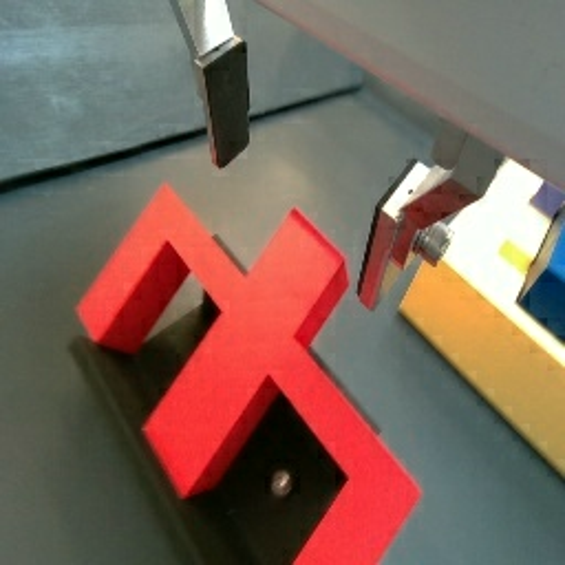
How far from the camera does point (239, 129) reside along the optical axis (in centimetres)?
16.4

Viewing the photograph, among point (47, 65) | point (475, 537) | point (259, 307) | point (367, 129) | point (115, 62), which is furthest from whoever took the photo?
point (367, 129)

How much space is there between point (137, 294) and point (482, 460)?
0.737ft

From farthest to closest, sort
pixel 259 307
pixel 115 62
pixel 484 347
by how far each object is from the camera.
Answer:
pixel 115 62 → pixel 484 347 → pixel 259 307

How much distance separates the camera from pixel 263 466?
0.587 feet

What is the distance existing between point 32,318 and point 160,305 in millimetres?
80

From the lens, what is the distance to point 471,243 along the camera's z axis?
10.13 inches

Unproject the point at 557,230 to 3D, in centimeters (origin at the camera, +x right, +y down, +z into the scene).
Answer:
(21.1, -2.9, 25.6)

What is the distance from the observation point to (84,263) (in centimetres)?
23.3

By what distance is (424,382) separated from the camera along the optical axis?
246 mm

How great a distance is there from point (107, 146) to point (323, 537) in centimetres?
27.7

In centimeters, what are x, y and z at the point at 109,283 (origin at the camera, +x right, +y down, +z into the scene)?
(-8.5, 0.1, 17.3)

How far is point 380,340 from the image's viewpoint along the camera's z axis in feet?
0.848

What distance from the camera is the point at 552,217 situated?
1.026 feet

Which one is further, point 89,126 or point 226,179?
point 226,179

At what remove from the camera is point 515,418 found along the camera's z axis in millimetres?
236

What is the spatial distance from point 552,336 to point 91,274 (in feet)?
0.992

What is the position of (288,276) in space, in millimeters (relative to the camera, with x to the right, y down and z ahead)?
(5, -2, 149)

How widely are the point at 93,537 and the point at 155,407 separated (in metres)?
0.048

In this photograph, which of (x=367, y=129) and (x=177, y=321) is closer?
(x=177, y=321)

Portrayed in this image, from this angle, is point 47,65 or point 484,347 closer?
point 484,347

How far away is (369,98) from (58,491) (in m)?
0.534

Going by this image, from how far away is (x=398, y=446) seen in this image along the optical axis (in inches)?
8.36
